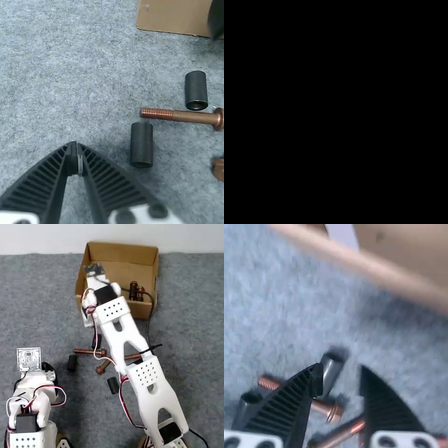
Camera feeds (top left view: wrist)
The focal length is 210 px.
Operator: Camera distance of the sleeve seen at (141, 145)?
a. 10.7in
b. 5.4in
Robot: b
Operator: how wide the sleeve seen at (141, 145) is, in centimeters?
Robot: 1.5cm
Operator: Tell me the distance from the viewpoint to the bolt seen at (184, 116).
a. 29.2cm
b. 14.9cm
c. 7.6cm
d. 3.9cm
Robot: b
